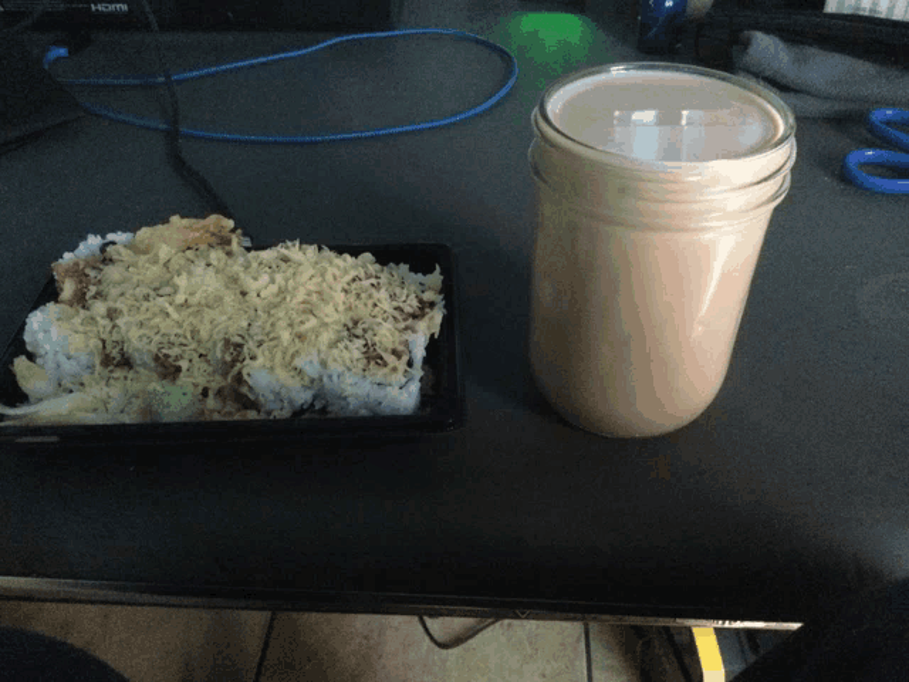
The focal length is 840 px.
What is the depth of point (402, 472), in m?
0.315
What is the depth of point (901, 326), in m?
0.375
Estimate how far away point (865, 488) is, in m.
0.306
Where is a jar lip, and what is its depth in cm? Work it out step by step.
Pixel: (675, 70)
Endpoints: (539, 104), (794, 124)
Size in pixels = sqrt((794 - 539)**2 + (124 - 104)**2) = 256 px
Actual size ~ 8.4 cm
Distance from the camera = focal length * actual size / size in pixels = 840 * 8.4 / 256 = 27.6 cm
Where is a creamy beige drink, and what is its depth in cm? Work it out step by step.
Pixel: (649, 237)
Endpoints: (610, 434), (683, 67)
Size in pixels = sqrt((683 - 610)**2 + (434 - 67)**2) = 374 px
Actual size ~ 12.1 cm
Distance from the camera = focal length * actual size / size in pixels = 840 * 12.1 / 374 = 27.2 cm
